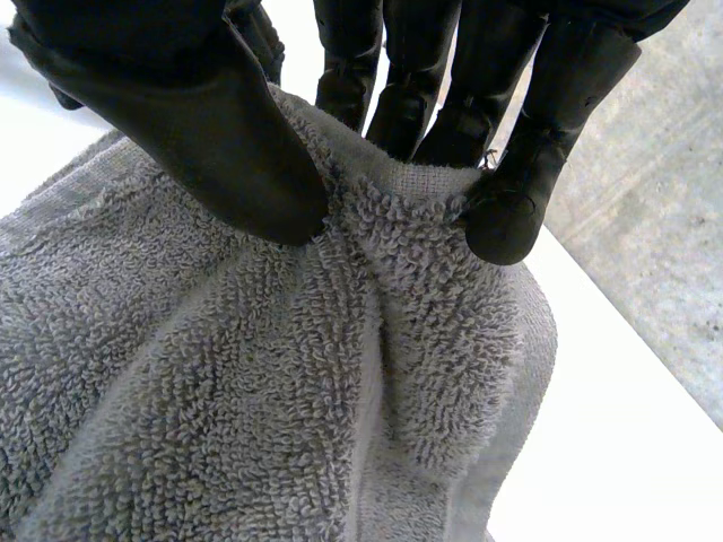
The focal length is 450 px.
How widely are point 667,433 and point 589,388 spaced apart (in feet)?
0.353

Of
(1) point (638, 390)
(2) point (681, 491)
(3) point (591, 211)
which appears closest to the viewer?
(2) point (681, 491)

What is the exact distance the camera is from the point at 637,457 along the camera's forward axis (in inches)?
17.32

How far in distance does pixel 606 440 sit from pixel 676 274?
0.911ft

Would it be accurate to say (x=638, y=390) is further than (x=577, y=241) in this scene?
No

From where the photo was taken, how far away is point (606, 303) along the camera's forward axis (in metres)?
0.617

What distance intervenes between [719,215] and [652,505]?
361mm

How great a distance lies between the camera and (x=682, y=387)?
1.894ft

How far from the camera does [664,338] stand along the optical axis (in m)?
0.593

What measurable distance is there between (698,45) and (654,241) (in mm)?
248

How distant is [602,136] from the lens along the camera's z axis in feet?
2.108

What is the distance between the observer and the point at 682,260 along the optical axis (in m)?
0.575

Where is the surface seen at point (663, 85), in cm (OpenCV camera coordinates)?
(40.6, -24.1, 58.4)

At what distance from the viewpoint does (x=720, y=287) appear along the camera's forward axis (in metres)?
0.547

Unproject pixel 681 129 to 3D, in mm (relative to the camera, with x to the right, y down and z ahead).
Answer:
(420, -179, 570)

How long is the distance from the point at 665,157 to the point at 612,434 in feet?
1.232

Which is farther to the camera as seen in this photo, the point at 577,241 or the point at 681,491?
the point at 577,241

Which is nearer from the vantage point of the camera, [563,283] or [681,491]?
[681,491]

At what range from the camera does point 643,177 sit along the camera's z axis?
0.605 metres

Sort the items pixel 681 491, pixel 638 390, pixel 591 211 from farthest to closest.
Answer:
pixel 591 211
pixel 638 390
pixel 681 491

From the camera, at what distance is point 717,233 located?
0.547 m

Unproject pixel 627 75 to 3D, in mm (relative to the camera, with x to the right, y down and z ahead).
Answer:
(376, -268, 614)

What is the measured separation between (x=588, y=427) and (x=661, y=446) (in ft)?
0.335
